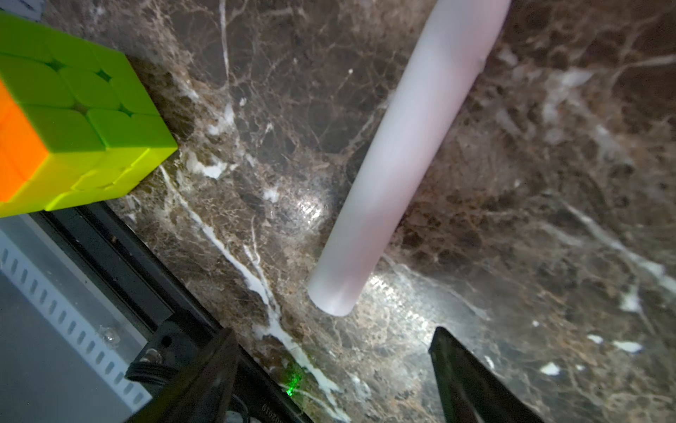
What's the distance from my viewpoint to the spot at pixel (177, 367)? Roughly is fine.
Roughly 15 cm
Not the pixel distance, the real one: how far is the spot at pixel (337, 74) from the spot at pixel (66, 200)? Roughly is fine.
Roughly 14 cm
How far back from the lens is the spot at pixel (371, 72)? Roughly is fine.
Roughly 10 cm
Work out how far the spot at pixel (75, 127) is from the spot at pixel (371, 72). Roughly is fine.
Roughly 12 cm
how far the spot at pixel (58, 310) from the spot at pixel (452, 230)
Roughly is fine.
Roughly 29 cm
